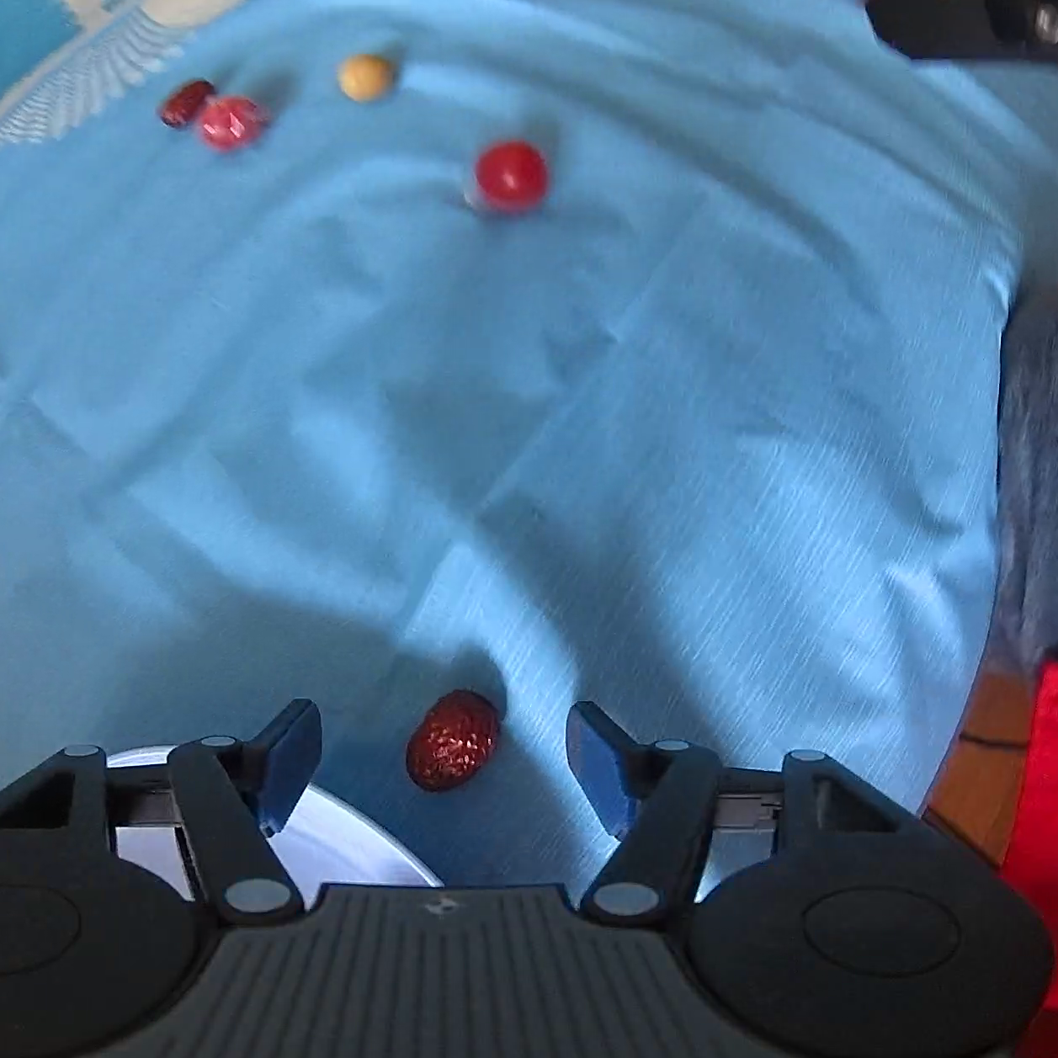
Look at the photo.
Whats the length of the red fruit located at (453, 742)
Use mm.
32 millimeters
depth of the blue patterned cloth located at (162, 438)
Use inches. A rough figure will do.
9 inches
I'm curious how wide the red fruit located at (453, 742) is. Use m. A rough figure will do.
0.02 meters
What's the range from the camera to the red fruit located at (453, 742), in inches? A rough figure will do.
7 inches
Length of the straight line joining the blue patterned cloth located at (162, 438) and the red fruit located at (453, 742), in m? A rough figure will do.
0.16 meters
